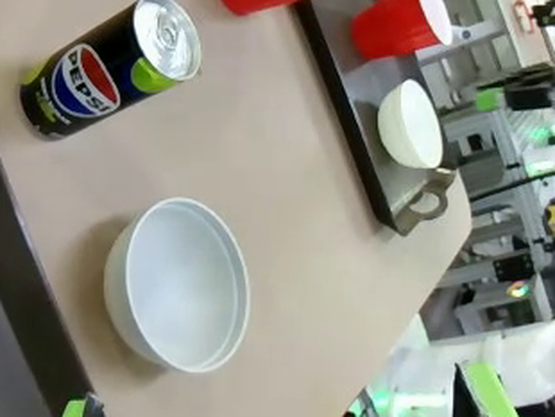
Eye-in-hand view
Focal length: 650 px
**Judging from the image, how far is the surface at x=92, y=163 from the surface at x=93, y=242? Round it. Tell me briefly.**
Around 6 cm.

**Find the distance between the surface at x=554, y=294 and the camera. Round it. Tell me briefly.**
That's 271 cm.

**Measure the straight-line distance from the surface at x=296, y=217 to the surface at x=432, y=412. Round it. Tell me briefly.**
48 cm

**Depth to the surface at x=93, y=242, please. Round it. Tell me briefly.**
It's roughly 42 cm from the lens.

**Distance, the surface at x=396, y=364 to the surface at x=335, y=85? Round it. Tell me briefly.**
It's about 51 cm.

